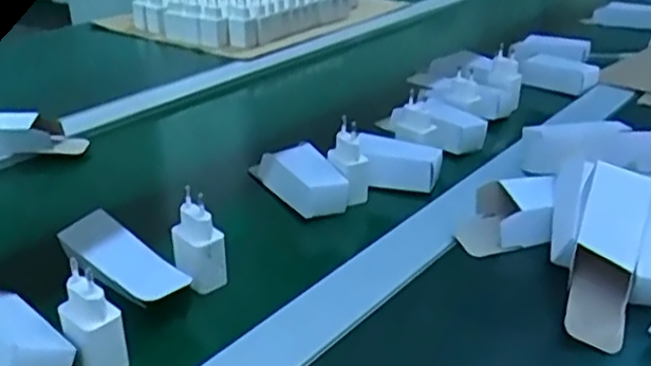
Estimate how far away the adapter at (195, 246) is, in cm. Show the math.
Edge pixels: (189, 185), (202, 294)
Real span ≈ 8.5 cm
Span in pixels = sqrt((202 - 189)^2 + (294 - 185)^2) = 110 px
Focal length ≈ 700 px
Distance = focal length * real span / span in pixels = 700 * 8.5 / 110 = 54.1 cm
